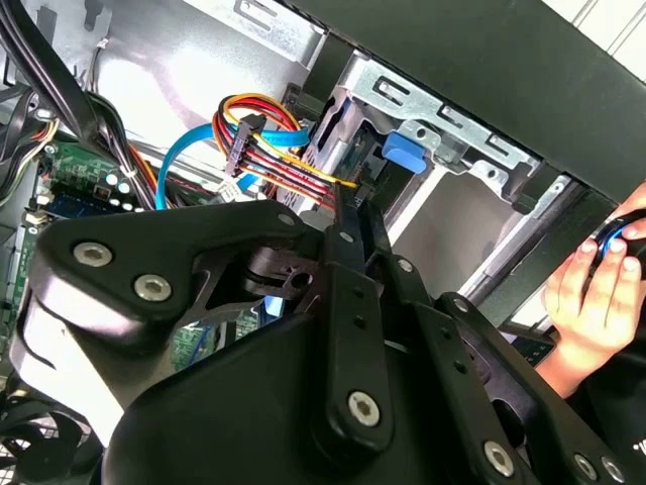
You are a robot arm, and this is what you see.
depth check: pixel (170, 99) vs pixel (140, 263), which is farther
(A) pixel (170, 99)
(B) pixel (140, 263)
A
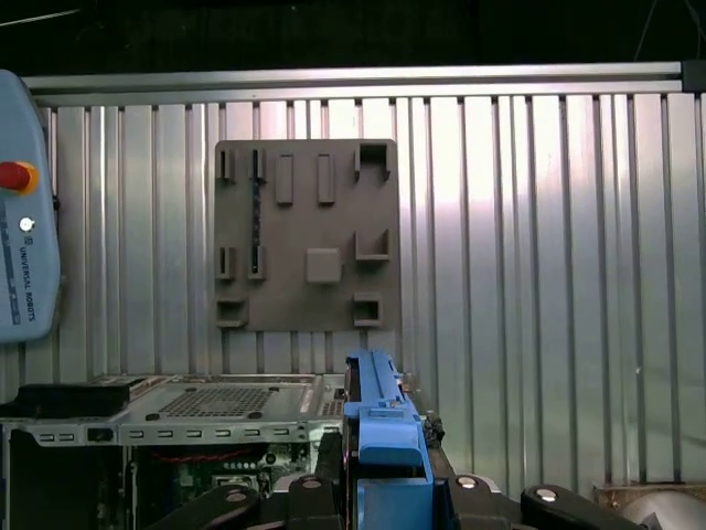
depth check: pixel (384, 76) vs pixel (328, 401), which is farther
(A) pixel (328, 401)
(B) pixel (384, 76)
B
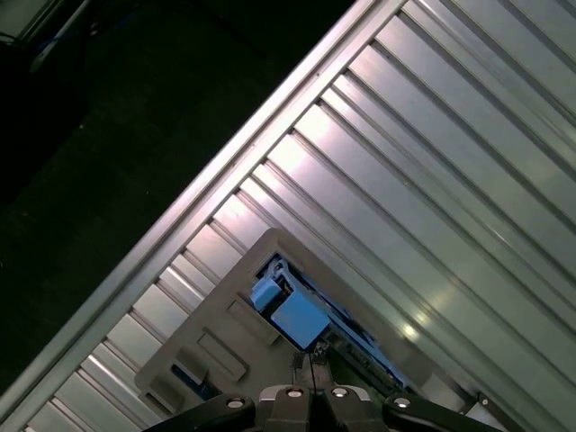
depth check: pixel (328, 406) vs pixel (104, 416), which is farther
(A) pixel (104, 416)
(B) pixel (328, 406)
A
